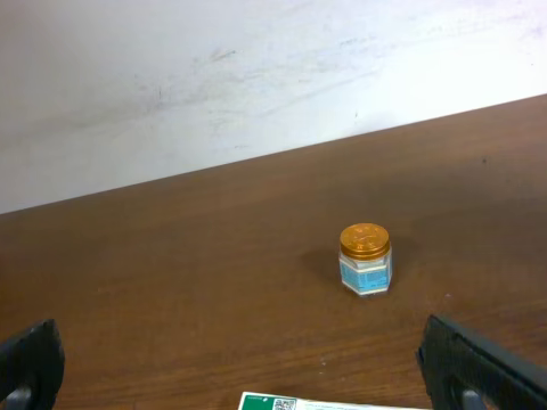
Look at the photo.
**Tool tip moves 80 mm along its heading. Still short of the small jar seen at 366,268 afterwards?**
yes

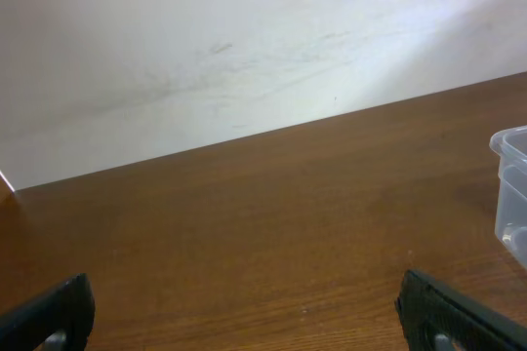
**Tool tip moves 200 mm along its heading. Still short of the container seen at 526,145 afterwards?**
no

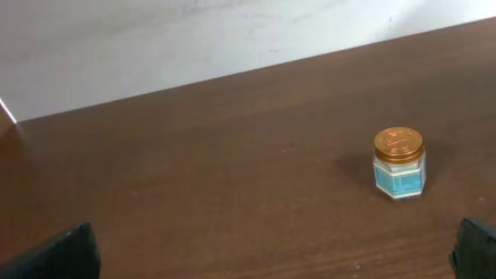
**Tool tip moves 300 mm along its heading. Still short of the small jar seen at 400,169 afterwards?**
no

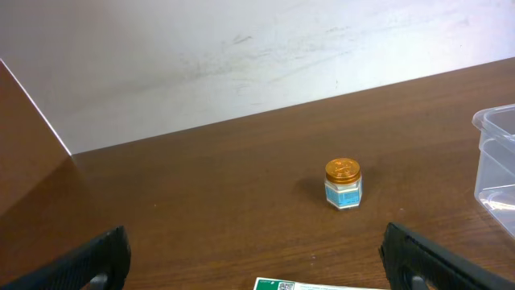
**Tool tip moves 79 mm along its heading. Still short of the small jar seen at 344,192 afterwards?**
yes

